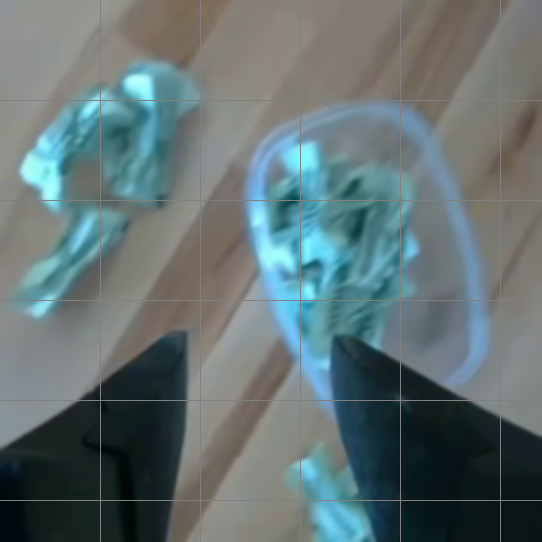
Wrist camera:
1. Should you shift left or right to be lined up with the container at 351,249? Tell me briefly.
Should be right.
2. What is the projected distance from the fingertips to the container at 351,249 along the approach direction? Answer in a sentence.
That'd be 12.6 cm.
